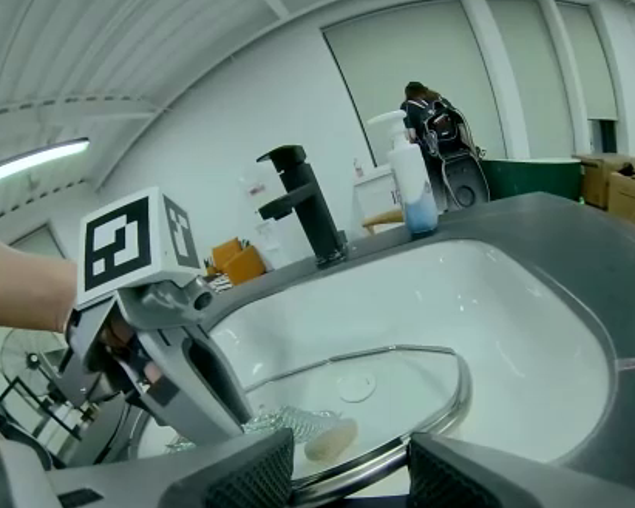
Q1. Looking at this photo, what's the depth of the point at <436, 318>?
A1. Measured from the camera, the point at <436, 318> is 0.289 m away.

Q2. What distance is the point at <479, 457> from the camera at?
A2. From the viewpoint of this photo, the point at <479, 457> is 0.048 m away.

Q3. Please compute the straight-line distance between the point at <441, 238> and the point at <246, 303>.
A3. Between the point at <441, 238> and the point at <246, 303>, the distance is 0.338 m.

Q4. In terms of depth, which comes first from the camera: the point at <413, 150> or the point at <502, 149>?
A4. Of the point at <413, 150> and the point at <502, 149>, the shallower in depth is the point at <413, 150>.

Q5. What's the range from the camera to the point at <246, 303>?
A5. The point at <246, 303> appears at a camera distance of 0.413 m.

